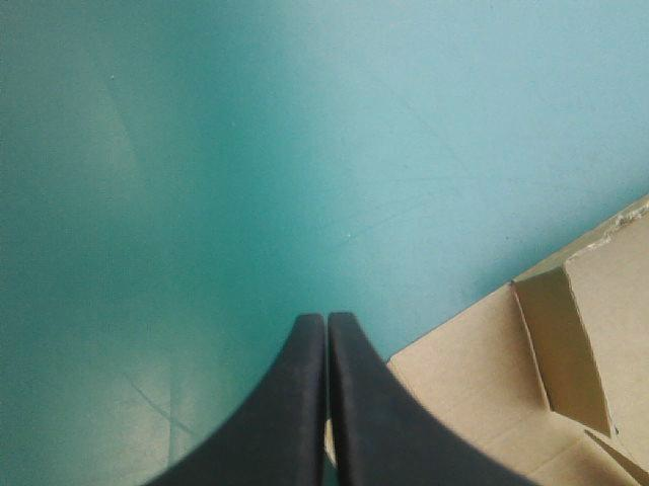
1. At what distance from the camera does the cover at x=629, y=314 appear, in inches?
13.9
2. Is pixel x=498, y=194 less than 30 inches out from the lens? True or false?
true
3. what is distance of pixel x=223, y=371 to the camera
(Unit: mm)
368
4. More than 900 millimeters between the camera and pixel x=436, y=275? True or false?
false
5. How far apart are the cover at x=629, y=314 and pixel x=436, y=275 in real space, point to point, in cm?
13.2
